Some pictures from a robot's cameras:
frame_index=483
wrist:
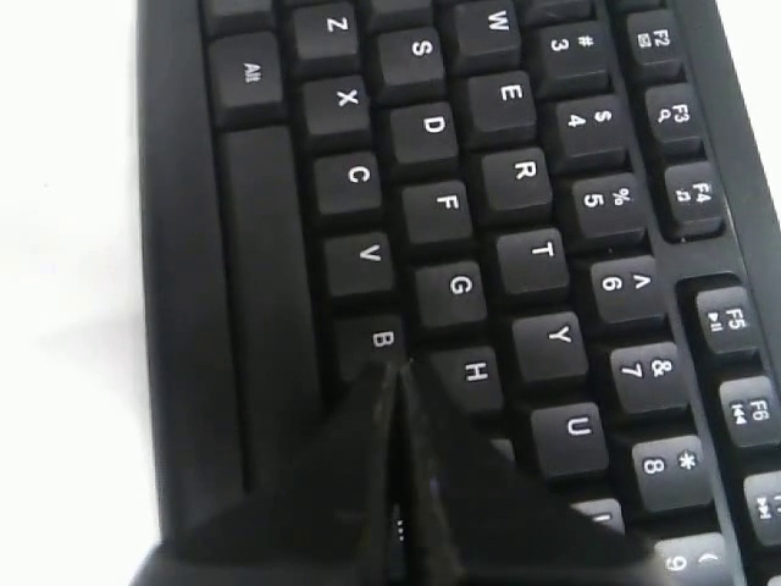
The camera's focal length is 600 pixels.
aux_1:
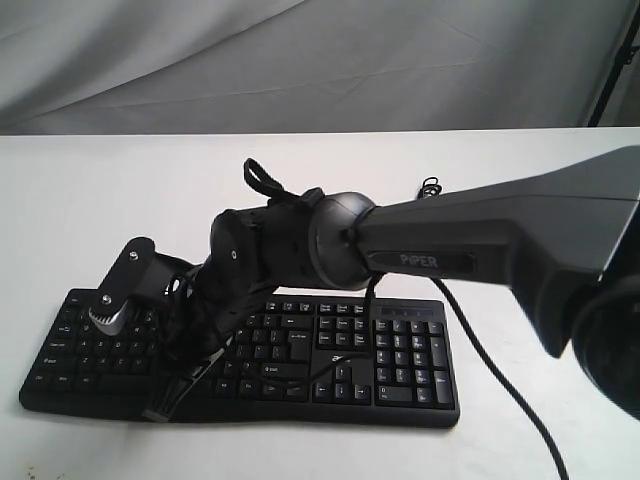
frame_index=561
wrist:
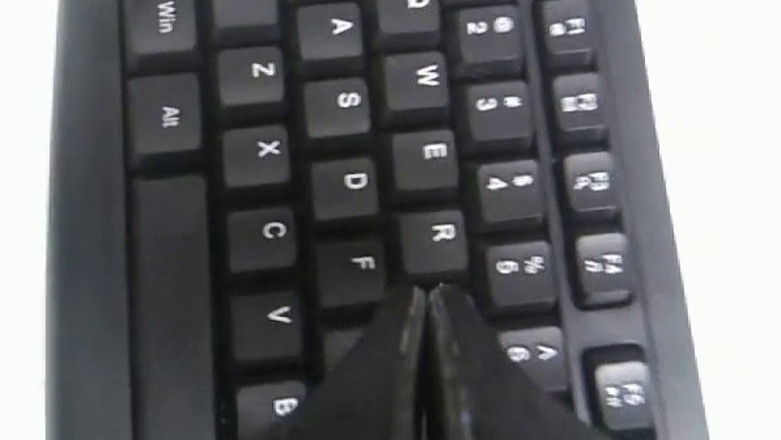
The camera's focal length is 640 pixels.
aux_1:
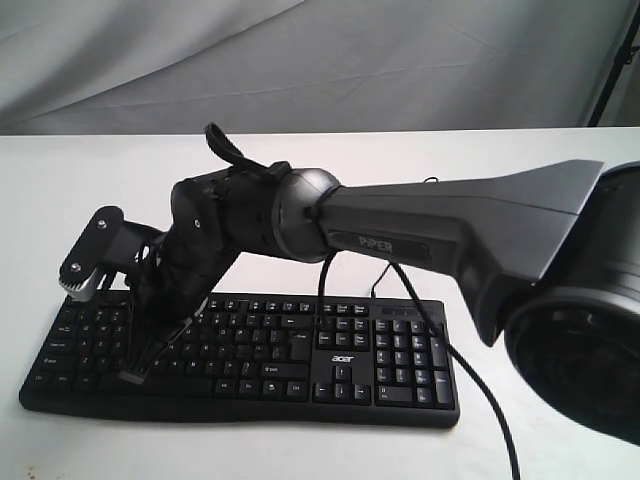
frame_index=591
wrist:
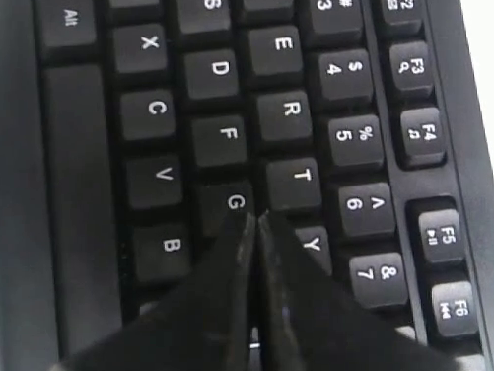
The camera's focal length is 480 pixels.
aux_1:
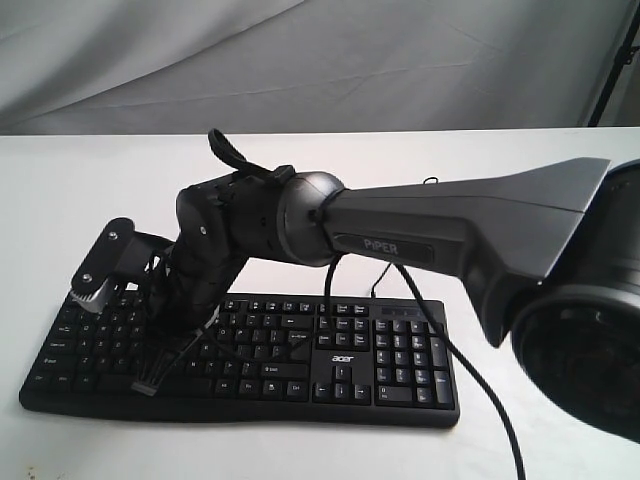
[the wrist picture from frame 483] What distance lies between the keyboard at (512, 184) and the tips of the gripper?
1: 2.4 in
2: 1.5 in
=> 1
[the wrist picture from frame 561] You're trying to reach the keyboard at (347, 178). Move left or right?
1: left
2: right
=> 1
